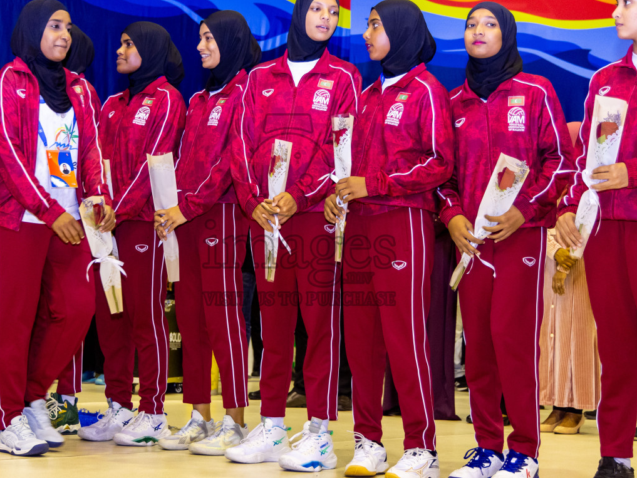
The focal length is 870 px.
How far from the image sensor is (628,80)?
120 inches

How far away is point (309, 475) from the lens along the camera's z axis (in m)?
3.35

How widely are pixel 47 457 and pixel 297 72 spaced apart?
74.3 inches

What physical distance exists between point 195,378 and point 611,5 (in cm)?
653

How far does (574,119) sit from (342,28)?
248 centimetres

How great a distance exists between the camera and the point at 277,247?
3.56m

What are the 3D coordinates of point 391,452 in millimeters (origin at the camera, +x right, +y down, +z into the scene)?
(330, 968, 4010)

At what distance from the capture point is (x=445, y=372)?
5538mm

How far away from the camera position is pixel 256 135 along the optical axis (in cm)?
371

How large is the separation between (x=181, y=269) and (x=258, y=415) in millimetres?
1663

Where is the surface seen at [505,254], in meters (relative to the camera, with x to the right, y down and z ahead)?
(0.69, 0.06, 3.21)

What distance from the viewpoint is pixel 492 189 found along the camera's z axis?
3180 millimetres

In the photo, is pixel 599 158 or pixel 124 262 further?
pixel 124 262

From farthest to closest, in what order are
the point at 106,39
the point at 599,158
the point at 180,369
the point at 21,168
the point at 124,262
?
the point at 106,39 → the point at 180,369 → the point at 124,262 → the point at 21,168 → the point at 599,158

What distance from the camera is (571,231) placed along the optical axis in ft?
9.64

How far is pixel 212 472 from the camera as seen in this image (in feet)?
10.9

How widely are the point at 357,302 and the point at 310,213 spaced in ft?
1.40

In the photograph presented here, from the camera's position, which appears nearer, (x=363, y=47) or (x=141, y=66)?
(x=141, y=66)

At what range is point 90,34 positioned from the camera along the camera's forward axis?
7384 mm

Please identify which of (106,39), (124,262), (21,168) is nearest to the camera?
(21,168)

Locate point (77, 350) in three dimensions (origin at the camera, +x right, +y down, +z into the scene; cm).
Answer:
(-113, 52, 409)

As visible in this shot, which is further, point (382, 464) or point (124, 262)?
point (124, 262)

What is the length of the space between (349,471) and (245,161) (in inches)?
52.3
